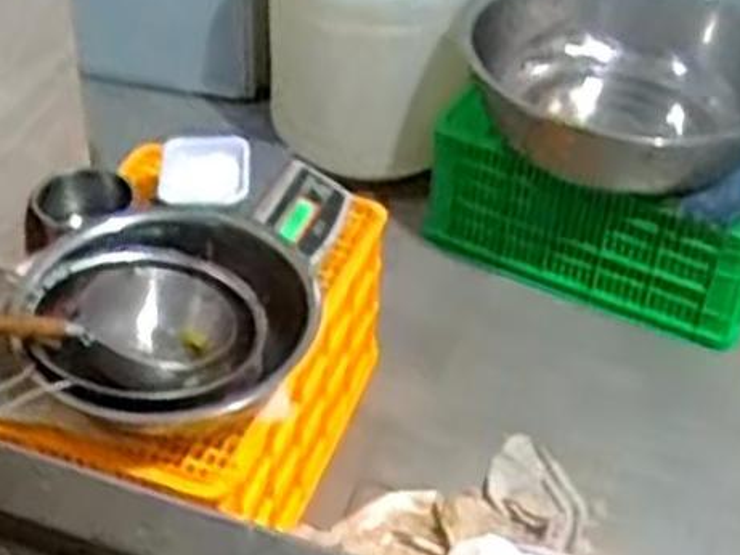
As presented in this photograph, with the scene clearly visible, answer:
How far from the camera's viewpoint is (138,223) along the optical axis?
169.3 centimetres

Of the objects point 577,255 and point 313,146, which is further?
point 313,146

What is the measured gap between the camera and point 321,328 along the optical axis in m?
1.761

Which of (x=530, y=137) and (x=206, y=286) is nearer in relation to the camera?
(x=206, y=286)

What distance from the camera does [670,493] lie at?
1788 mm

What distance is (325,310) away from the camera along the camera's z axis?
1759 millimetres

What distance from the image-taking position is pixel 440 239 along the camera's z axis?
2537 mm

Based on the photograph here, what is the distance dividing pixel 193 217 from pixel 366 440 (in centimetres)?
50.3

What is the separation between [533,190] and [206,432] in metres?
1.054

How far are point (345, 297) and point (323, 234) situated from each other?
0.504 ft

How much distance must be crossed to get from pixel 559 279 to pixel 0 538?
1.761 metres

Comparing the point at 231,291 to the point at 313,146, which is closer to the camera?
the point at 231,291

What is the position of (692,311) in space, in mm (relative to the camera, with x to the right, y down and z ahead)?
(613, 66, 2226)

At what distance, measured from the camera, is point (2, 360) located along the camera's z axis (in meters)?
1.498

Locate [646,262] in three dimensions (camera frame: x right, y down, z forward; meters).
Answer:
(0.527, -0.029, 2.241)

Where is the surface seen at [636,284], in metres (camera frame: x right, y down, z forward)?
(0.516, 0.014, 2.276)

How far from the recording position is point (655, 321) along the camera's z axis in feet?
7.421

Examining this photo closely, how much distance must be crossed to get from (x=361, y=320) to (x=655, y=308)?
2.129 ft

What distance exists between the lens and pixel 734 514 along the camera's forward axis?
1.736m

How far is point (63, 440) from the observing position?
148.3 cm

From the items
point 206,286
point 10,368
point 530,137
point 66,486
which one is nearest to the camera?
point 66,486

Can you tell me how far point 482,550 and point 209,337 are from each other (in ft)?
1.619

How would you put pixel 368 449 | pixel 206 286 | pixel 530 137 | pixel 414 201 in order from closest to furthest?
pixel 206 286 → pixel 368 449 → pixel 530 137 → pixel 414 201
